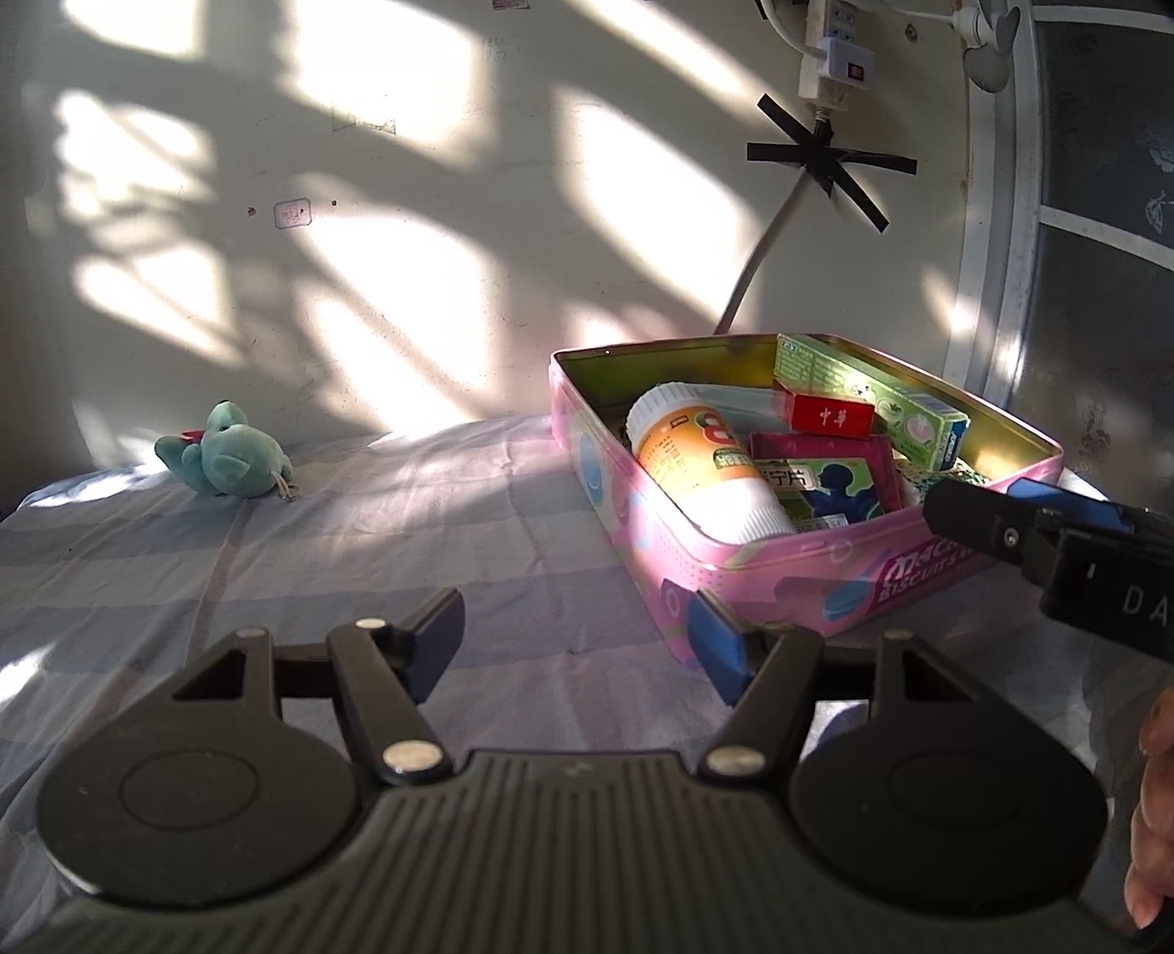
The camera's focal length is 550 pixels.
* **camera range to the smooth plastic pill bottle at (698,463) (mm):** 238
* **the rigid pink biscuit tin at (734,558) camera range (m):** 0.21
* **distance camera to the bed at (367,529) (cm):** 35
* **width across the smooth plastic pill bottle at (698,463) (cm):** 4
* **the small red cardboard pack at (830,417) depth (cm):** 32
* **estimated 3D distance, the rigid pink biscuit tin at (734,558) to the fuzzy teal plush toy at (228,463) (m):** 0.35
